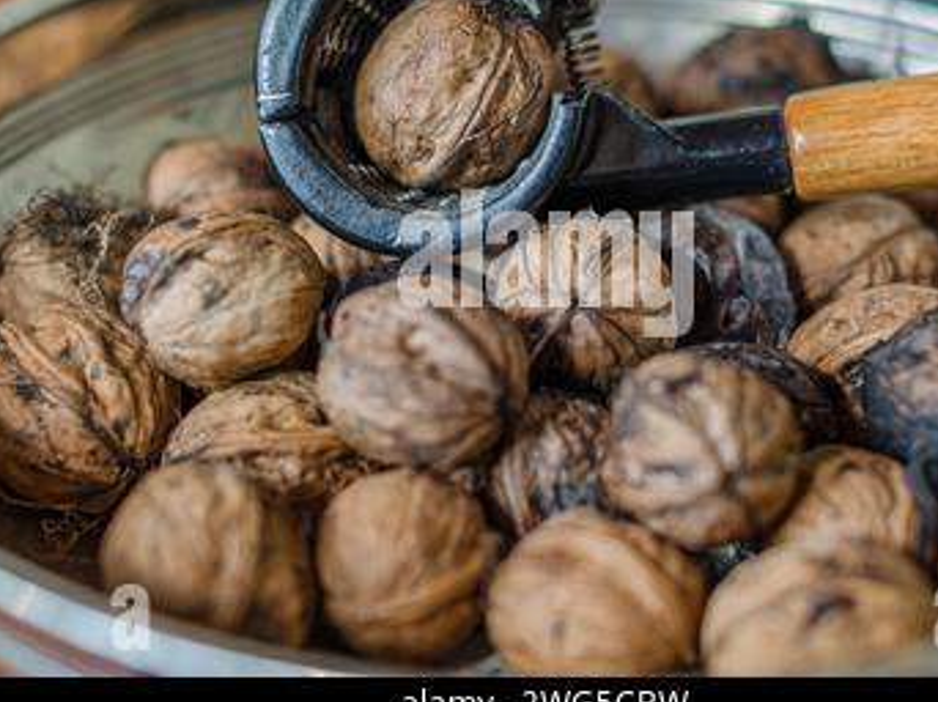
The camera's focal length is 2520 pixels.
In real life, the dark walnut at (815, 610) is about 3.8 centimetres long.
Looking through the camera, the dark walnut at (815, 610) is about 41.2 centimetres away.
